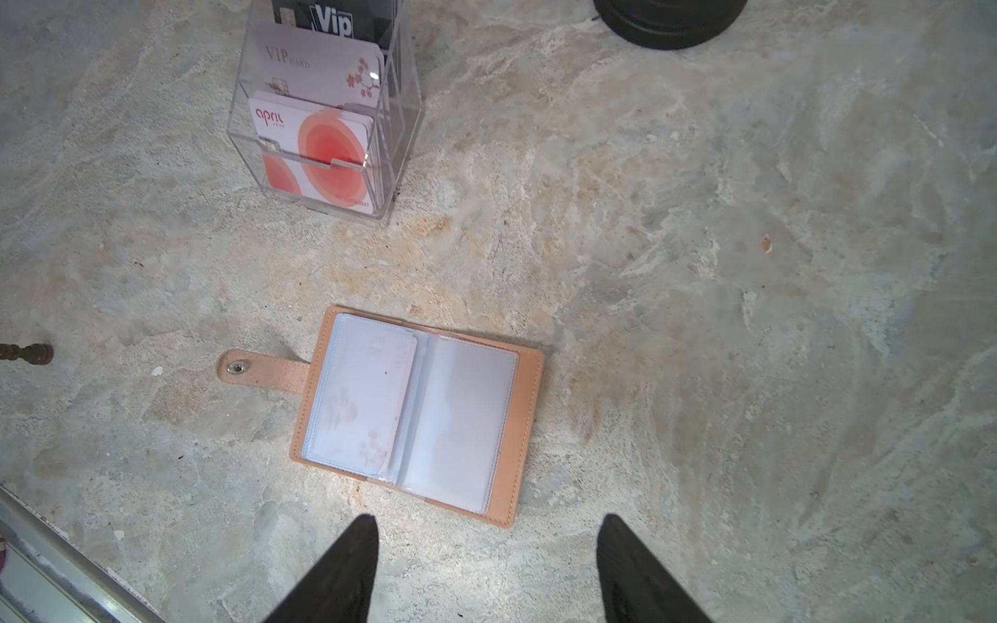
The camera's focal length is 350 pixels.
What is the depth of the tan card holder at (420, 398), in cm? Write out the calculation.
Real size ≈ 22.8 cm
Opposite edges: (218, 373), (528, 440)
Apparent size = √((528 - 218)² + (440 - 373)²) = 317 px
Distance from the camera = focal length × real size / apparent size = 350 × 22.8 / 317 = 25.2 cm
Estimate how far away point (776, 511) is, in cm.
21.6
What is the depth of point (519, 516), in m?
0.230
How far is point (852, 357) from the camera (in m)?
0.224
